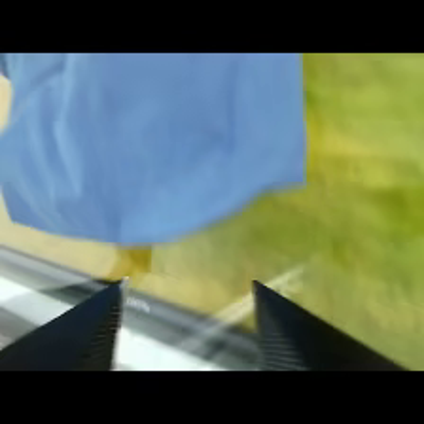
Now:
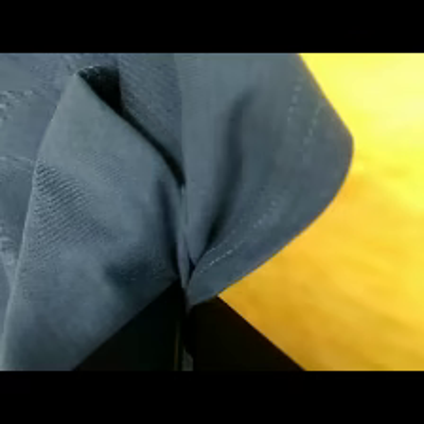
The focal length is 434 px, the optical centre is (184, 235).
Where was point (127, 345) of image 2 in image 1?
on the gripper
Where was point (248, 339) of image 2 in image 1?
on the gripper
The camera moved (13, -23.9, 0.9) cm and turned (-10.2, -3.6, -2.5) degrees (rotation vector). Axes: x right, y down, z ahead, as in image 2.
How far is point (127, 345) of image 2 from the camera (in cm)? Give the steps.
Same point in image 1: it moves with the camera, so can't triangulate
Depth ≈ 13.2 cm
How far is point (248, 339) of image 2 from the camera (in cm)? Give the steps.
Same point in image 1: it moves with the camera, so can't triangulate
Depth ≈ 13.8 cm
